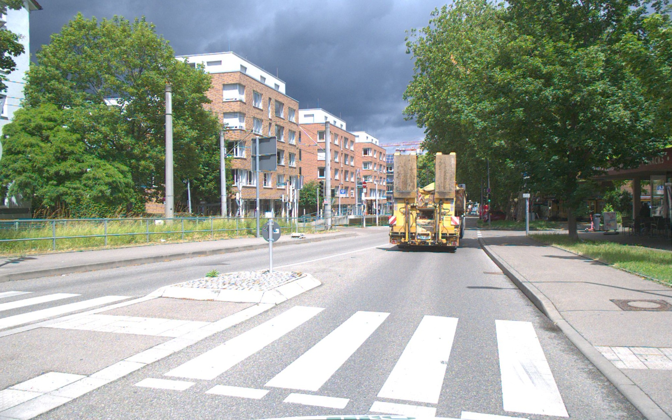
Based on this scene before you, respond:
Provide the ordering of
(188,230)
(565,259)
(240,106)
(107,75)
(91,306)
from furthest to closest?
1. (240,106)
2. (107,75)
3. (188,230)
4. (565,259)
5. (91,306)

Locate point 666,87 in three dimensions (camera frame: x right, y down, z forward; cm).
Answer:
(771, -269, 1339)

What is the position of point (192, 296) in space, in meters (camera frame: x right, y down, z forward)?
(-2.48, 1.42, 9.38)

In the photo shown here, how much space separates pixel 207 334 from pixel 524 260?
11.2 metres

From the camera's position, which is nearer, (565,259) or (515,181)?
(565,259)

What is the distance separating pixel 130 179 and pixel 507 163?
945 inches

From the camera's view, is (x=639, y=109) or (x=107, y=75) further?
(x=107, y=75)

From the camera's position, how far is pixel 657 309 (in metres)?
8.27

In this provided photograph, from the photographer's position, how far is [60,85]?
36.4 metres

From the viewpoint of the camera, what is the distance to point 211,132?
44.0 meters

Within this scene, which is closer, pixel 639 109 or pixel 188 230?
pixel 639 109

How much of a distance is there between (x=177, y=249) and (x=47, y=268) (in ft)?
18.8

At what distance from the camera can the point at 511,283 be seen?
12.2 metres

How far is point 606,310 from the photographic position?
27.1 feet

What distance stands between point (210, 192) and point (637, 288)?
49.6 meters

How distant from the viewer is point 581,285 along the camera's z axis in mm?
10502

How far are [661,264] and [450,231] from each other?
25.2 feet

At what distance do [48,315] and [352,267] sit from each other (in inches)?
325

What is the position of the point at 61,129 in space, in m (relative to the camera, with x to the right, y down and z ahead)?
(-16.54, -4.33, 33.32)

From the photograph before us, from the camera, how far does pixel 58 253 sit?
16.4 meters

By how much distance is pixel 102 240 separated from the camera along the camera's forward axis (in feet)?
62.7

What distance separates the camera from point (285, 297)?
932cm

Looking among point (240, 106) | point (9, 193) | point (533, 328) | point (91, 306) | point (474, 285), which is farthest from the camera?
point (240, 106)
